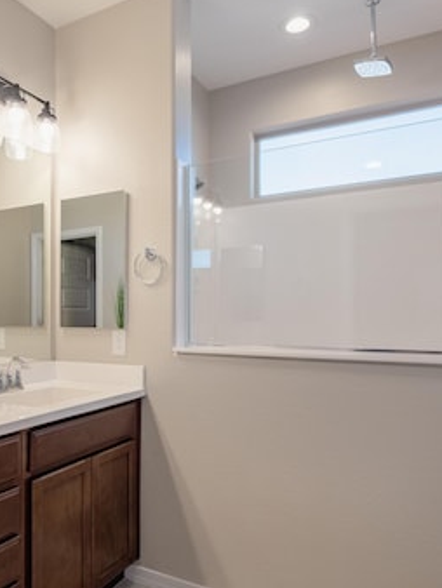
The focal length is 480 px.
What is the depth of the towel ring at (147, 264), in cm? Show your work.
Edge pixels: (149, 246), (149, 286)
Actual size ≈ 18.9 cm
Size in the image = 286 − 246 = 40 px
Depth = focal length × actual size / size in the image = 480 × 18.9 / 40 = 226.8 cm
